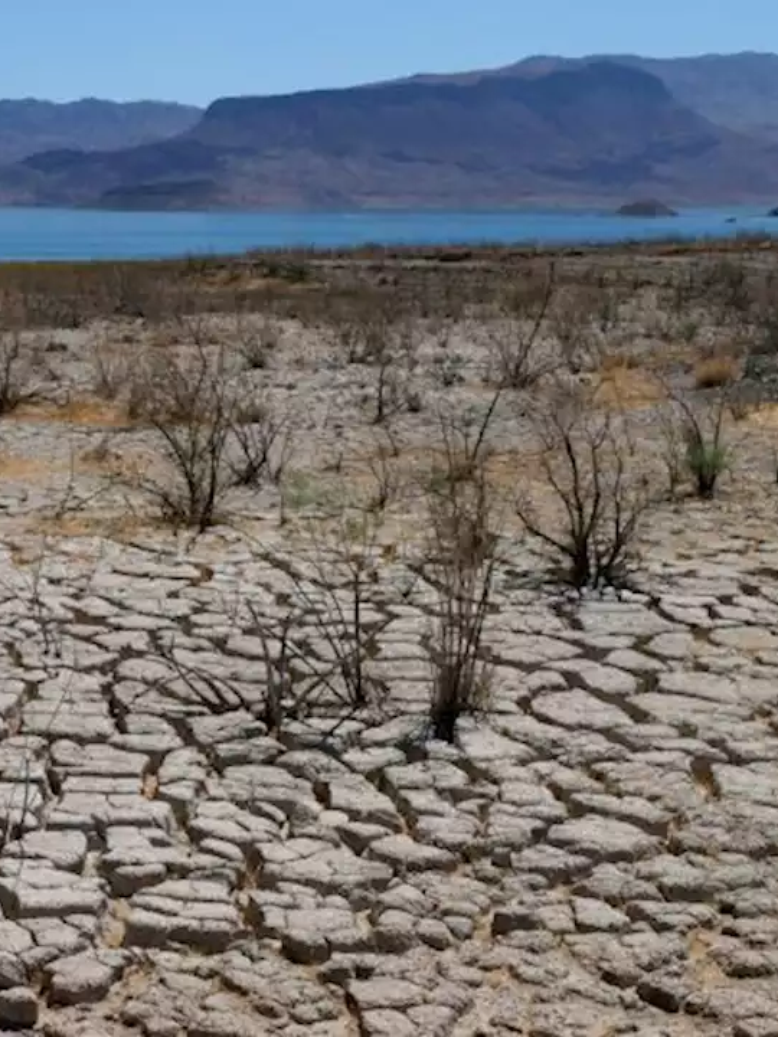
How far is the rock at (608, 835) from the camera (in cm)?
478.1
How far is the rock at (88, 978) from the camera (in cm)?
402.0
